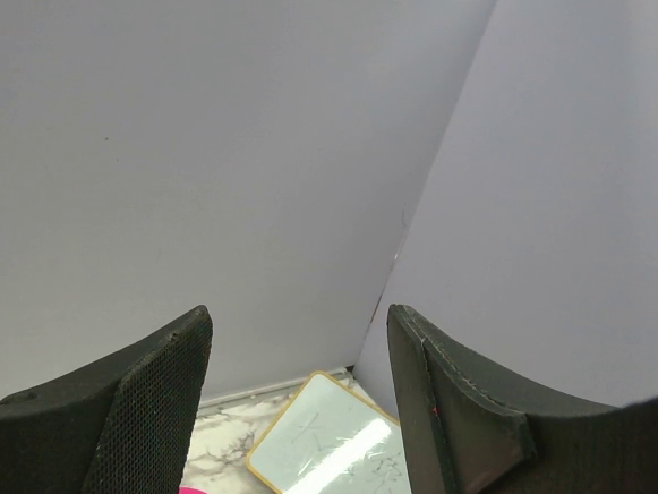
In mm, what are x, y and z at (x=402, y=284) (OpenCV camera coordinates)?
(167, 87, 1010)

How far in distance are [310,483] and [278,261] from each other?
37.9 centimetres

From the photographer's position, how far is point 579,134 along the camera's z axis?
0.707 meters

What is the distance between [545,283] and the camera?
0.755 meters

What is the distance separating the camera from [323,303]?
950 mm

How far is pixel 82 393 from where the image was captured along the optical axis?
7.4cm

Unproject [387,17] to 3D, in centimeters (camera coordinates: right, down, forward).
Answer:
(9.2, -36.0, 70.5)

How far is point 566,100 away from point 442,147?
249 mm

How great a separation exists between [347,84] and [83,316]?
0.541 m

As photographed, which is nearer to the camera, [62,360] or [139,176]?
[139,176]

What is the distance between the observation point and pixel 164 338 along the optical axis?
10.8 centimetres

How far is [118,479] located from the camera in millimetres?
77

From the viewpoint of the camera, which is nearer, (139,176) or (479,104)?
(139,176)

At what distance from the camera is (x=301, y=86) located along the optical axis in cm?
67.6

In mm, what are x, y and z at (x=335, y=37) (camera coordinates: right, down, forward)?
(10, -312, 669)

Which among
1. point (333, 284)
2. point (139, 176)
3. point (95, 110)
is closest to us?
point (95, 110)

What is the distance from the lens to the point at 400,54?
75.5cm

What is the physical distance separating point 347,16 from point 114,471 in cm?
70.3

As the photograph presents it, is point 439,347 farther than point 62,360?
No

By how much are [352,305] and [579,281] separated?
0.467m

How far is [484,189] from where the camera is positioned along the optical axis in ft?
2.762

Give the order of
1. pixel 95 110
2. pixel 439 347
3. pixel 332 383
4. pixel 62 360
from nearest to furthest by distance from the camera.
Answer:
pixel 439 347 < pixel 95 110 < pixel 62 360 < pixel 332 383

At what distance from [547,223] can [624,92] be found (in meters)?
0.219
